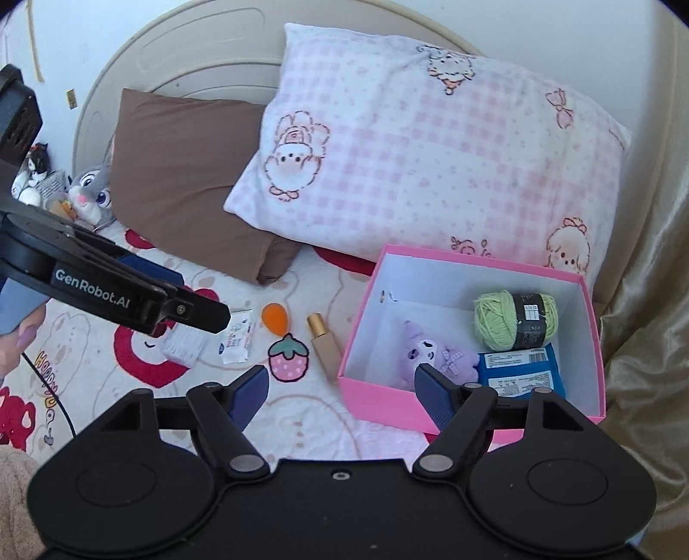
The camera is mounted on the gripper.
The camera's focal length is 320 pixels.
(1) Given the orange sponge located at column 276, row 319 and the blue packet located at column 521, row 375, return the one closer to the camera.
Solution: blue packet
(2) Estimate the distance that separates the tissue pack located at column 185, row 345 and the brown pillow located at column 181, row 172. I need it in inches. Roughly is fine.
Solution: 14
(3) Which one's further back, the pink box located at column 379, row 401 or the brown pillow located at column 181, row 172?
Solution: brown pillow
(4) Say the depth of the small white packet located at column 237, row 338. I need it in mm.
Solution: 464
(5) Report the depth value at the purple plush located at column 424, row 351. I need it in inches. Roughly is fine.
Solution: 15
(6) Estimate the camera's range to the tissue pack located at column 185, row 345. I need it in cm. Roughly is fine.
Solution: 46
